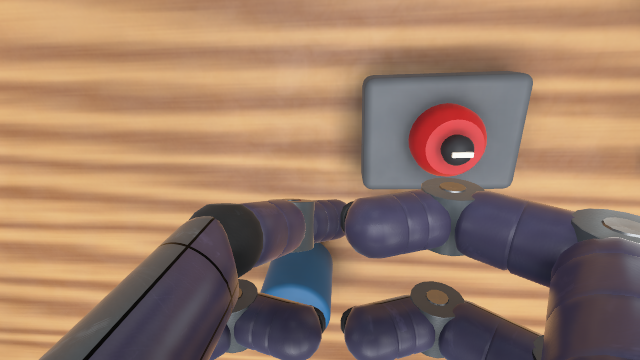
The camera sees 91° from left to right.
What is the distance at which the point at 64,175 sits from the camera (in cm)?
42.3

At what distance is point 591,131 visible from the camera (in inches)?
14.03

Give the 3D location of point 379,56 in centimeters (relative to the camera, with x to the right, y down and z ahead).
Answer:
(6.4, -13.3, 34.1)

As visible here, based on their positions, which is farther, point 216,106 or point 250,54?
point 216,106

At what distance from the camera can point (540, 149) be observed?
36.8cm

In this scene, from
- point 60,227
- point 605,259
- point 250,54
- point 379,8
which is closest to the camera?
point 605,259

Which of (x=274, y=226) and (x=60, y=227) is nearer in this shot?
(x=274, y=226)

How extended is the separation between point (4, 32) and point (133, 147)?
0.179 metres

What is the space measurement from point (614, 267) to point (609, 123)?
15.84 inches

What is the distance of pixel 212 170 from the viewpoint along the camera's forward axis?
0.406 m

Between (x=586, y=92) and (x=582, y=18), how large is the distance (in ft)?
0.249

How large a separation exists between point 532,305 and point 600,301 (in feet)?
1.642

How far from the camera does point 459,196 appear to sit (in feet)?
0.312

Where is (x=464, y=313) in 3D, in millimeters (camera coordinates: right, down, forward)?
(50, 46, 109)

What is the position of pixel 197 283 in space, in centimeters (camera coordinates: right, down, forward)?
(-2.4, 2.0, 6.3)

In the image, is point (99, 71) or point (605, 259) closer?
point (605, 259)

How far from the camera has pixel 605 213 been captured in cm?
8.1

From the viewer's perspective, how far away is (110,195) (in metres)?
0.430

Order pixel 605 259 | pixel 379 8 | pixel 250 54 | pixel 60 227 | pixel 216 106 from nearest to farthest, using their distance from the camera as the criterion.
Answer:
1. pixel 605 259
2. pixel 379 8
3. pixel 250 54
4. pixel 216 106
5. pixel 60 227

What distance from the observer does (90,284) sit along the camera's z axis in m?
0.494

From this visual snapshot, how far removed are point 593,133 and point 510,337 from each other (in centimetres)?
37.2

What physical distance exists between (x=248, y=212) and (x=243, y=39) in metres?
0.307

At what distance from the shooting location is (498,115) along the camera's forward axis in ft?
1.012
